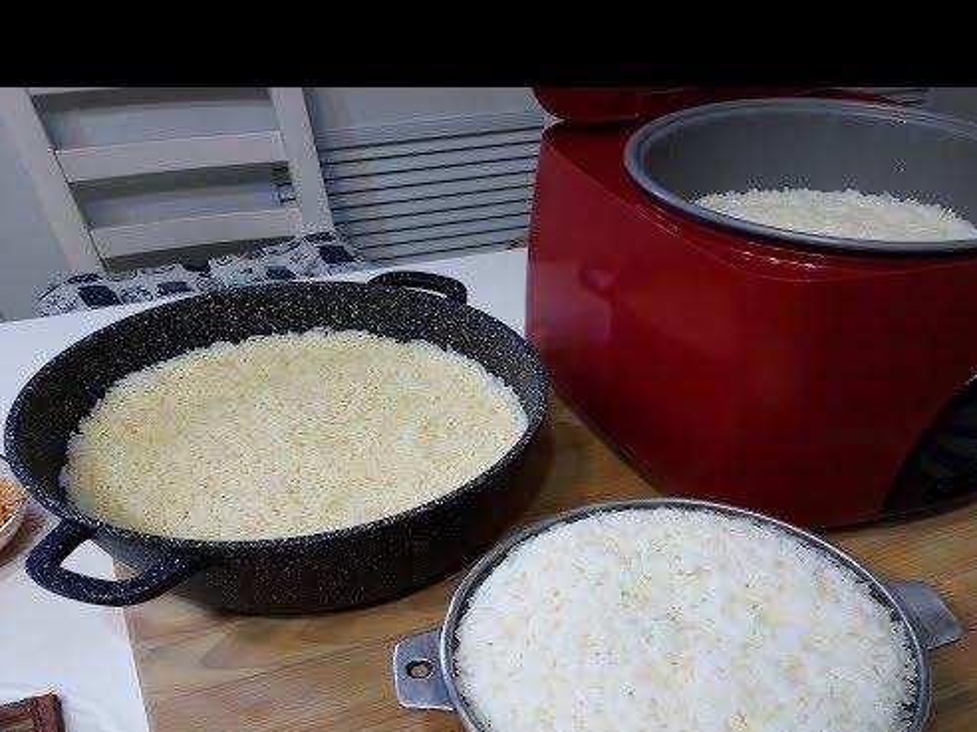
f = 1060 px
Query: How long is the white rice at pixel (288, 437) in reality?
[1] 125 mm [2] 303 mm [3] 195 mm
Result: 2
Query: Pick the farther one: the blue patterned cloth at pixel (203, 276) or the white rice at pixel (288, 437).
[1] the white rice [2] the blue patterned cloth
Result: 2
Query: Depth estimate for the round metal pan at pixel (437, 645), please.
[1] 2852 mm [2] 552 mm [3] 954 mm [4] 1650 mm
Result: 2
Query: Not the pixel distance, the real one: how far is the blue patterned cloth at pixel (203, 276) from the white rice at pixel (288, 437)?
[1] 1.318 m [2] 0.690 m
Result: 2
